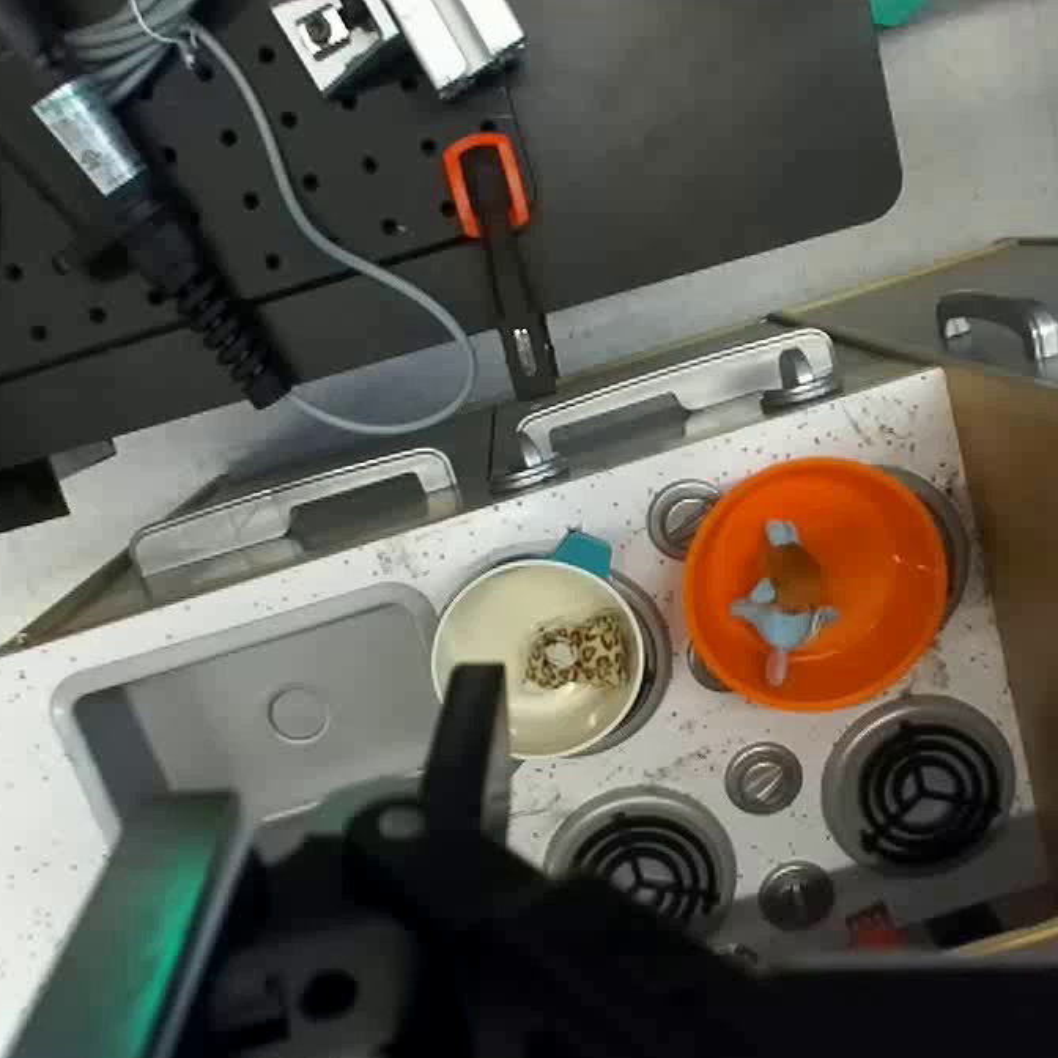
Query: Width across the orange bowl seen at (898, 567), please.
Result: ~159 mm
